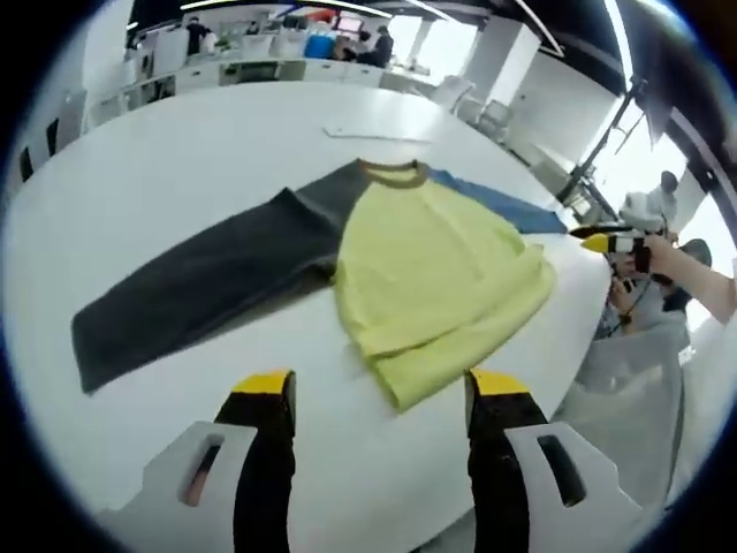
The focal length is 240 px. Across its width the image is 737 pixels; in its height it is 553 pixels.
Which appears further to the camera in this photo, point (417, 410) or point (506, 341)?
point (506, 341)

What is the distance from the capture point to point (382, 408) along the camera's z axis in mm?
167

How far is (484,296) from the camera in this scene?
0.873 ft

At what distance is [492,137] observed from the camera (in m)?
2.958

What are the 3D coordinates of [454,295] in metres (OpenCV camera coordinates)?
(0.081, 0.028, 0.253)

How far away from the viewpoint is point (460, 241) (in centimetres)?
31.9

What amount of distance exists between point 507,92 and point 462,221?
475.4 cm

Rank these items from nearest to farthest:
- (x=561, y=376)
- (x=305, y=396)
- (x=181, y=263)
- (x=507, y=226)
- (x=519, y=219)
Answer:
1. (x=305, y=396)
2. (x=181, y=263)
3. (x=561, y=376)
4. (x=507, y=226)
5. (x=519, y=219)

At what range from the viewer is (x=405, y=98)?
2.955 feet

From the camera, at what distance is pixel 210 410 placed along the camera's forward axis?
0.124 m

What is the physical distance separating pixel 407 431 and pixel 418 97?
4.369 ft

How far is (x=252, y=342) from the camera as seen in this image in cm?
16.8

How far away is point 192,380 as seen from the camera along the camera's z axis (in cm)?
13.1

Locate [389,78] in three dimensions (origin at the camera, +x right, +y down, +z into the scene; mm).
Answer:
(133, -2227, 2225)

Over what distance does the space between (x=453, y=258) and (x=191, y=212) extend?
0.326 meters

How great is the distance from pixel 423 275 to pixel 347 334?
107 millimetres

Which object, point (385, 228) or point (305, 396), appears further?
point (385, 228)

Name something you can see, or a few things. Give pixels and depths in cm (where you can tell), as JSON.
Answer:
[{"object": "garment", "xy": [433, 282], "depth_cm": 25.7}, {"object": "grey sleeve", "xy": [195, 282], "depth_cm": 17.6}, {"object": "white table", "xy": [150, 163]}]
